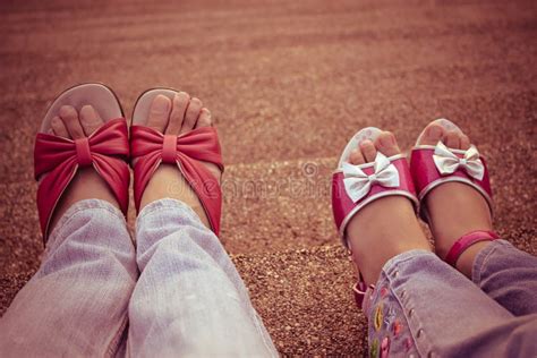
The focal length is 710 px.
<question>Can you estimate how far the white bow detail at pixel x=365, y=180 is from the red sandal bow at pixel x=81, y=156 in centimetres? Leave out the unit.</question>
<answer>27.6</answer>
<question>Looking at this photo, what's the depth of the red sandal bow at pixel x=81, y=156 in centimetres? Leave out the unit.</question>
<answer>69.1</answer>
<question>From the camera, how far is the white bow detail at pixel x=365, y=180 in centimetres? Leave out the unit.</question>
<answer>67.2</answer>
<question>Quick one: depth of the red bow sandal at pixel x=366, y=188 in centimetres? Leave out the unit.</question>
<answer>66.4</answer>
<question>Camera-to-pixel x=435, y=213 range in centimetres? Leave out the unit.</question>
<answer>66.1</answer>
